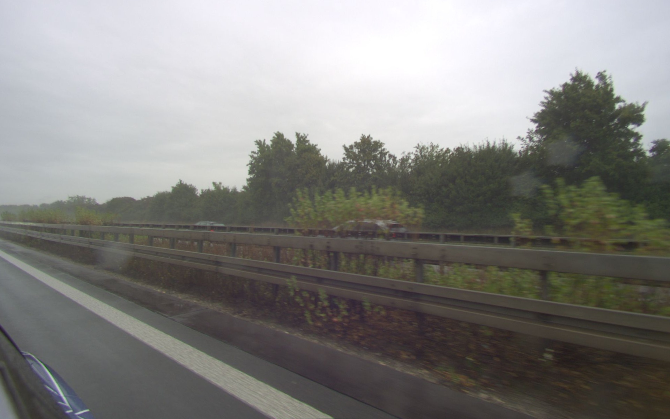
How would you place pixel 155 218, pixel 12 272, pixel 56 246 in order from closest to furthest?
1. pixel 12 272
2. pixel 56 246
3. pixel 155 218

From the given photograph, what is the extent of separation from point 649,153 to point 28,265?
1215 inches

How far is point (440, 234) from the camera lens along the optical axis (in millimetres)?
28675

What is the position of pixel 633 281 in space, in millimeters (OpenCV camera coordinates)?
(2563, 600, 2943)

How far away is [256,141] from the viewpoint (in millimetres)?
47687

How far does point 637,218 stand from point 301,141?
150ft

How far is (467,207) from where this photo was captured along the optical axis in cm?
2725

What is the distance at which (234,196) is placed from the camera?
53.4 m

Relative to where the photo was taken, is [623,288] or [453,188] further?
[453,188]

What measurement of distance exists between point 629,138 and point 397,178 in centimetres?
1760

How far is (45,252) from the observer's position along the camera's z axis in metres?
15.3

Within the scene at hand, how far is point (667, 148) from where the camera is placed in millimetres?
22563

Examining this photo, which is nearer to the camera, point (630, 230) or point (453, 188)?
point (630, 230)

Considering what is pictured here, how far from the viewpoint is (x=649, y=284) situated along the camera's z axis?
2864 millimetres

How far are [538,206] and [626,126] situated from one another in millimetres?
7029

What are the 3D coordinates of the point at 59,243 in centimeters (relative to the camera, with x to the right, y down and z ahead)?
(-1097, 139, 1414)

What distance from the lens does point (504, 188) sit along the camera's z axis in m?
26.4

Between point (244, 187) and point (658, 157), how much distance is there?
43.0 metres

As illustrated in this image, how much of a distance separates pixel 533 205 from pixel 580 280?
26019mm

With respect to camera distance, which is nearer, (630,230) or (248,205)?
(630,230)

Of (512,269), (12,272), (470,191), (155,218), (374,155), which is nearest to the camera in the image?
(512,269)

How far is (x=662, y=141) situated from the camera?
73.9ft

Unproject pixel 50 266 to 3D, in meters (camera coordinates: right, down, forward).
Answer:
(-8.25, 1.67, 10.29)
